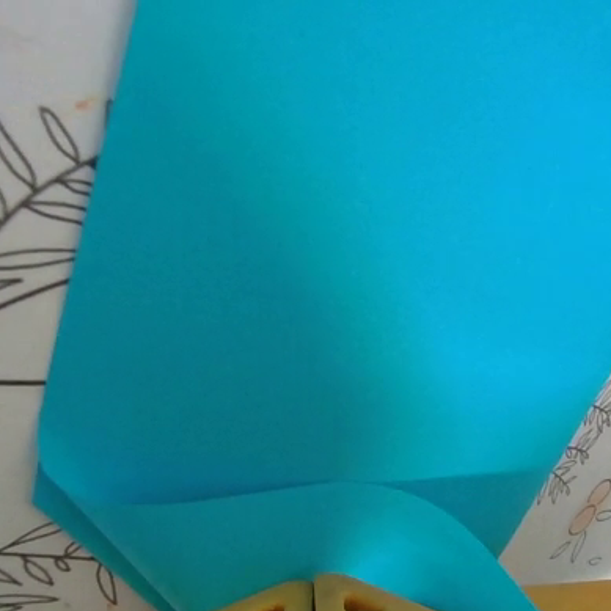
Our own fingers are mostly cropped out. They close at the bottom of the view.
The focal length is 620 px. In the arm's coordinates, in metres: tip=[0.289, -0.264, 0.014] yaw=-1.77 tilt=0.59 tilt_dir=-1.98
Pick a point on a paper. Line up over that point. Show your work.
Paper: at (402, 252)
Going straight down, the gripper lands at: (297, 586)
Offset right in the picture ~ 0.016 m
Offset up in the picture ~ 0.052 m
Picture right, in the arm's axes = (cos(yaw), sin(yaw)) = (cos(-1.77), sin(-1.77)) = (-0.198, -0.980)
Picture up, in the arm's axes = (-sin(yaw), cos(yaw)) = (0.980, -0.198)
Move = offset right * picture right + offset up * picture up = 0.016 * (-0.198, -0.980) + 0.052 * (0.980, -0.198) = (0.048, -0.026) m
New position = tip + move = (0.289, -0.264) + (0.048, -0.026) = (0.337, -0.290) m
Distance to move = sqrt(0.048**2 + (-0.026)**2) = 0.055 m
Lined up already (within 0.02 m)? 0.055 >= 0.02, so no
